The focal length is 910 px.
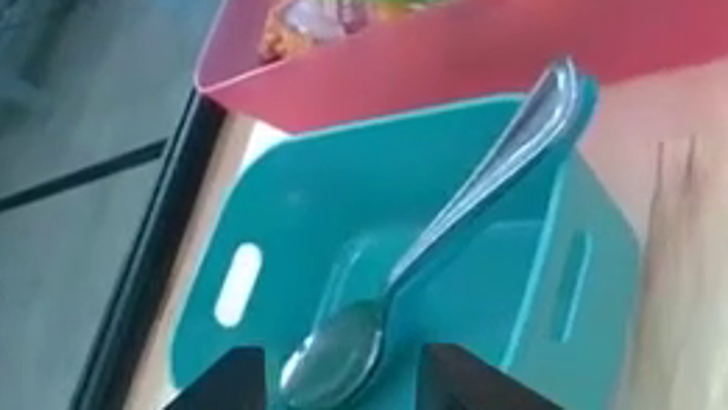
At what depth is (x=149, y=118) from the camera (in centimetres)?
281.4

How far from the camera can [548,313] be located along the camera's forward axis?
23.1cm

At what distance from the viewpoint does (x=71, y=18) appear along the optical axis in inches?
144.62

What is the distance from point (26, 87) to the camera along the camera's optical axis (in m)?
3.380

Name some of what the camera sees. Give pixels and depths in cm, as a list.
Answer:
- metal spoon (419, 263): 28.1 cm
- teal tray (489, 280): 31.6 cm

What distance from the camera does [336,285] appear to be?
36.2cm

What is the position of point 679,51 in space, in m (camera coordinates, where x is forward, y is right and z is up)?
(0.298, 0.098, 0.048)

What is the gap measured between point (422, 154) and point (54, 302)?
256.4cm

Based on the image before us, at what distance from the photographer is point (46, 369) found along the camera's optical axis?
2496mm

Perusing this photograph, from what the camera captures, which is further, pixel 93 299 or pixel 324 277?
pixel 93 299

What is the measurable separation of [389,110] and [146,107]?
2.607m

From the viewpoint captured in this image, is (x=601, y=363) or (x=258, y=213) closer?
(x=601, y=363)

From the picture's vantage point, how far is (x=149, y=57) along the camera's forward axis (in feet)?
10.016

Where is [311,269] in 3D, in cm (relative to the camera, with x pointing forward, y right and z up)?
(36.0, -2.2, -2.6)

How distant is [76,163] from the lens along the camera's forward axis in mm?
3048

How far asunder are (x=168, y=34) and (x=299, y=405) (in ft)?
9.355

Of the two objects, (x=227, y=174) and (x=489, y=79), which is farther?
(x=227, y=174)

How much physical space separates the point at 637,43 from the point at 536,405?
9.14 inches
